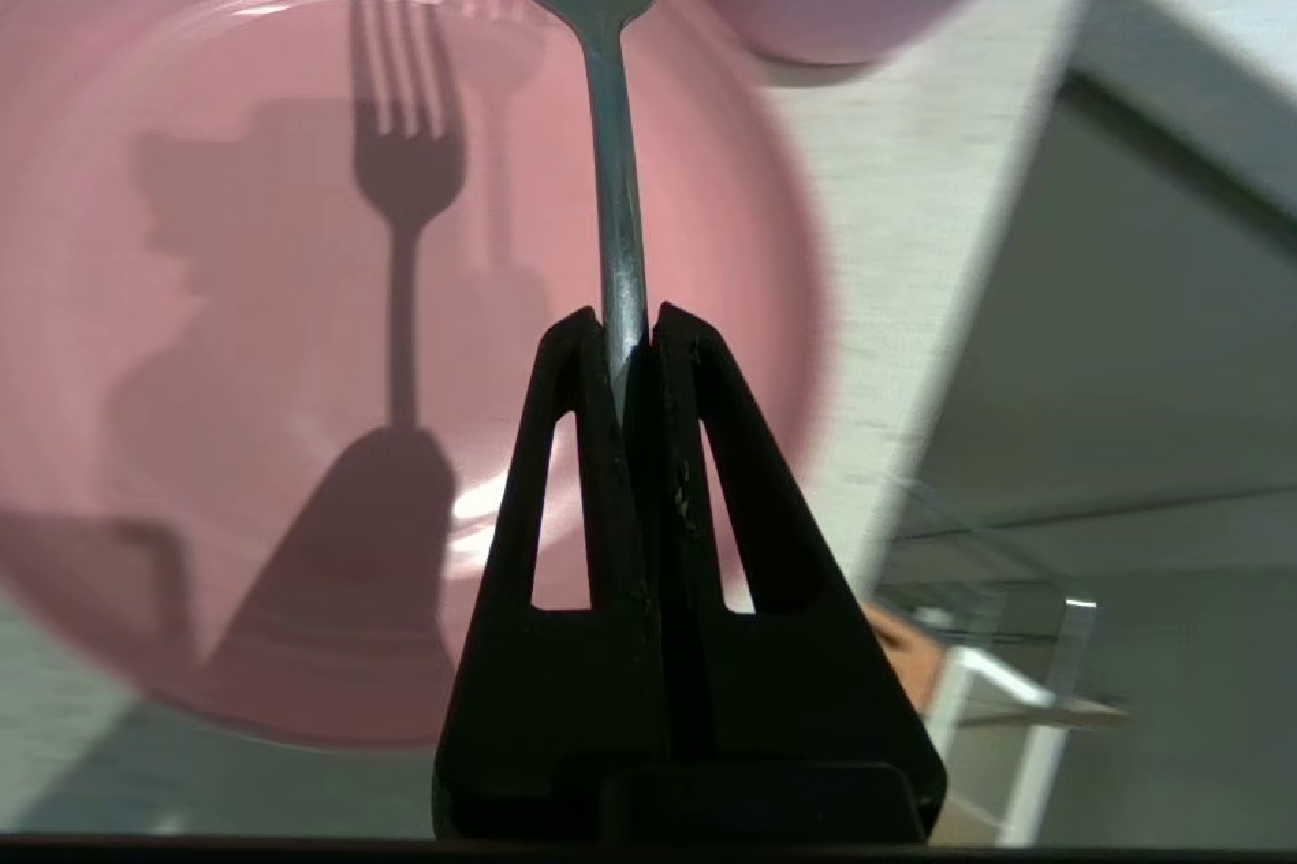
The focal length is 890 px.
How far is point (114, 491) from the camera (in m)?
0.179
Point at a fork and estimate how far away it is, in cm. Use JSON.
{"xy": [406, 120], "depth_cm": 21.9}
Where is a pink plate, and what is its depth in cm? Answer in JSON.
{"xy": [151, 209], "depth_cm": 20.0}
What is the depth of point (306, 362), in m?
0.200
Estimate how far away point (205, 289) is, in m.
0.199
